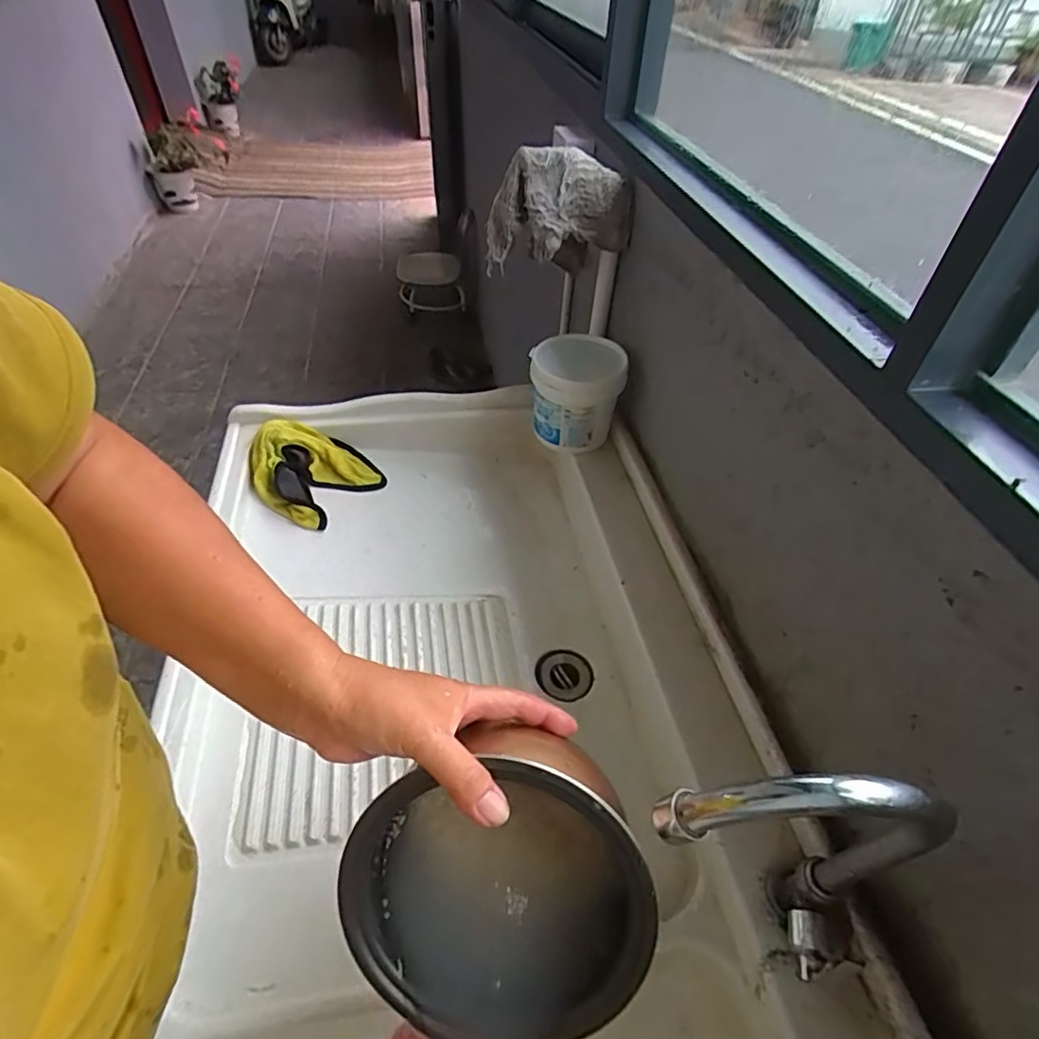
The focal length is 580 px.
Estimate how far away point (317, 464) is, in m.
0.758
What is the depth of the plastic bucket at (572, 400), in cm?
81.7
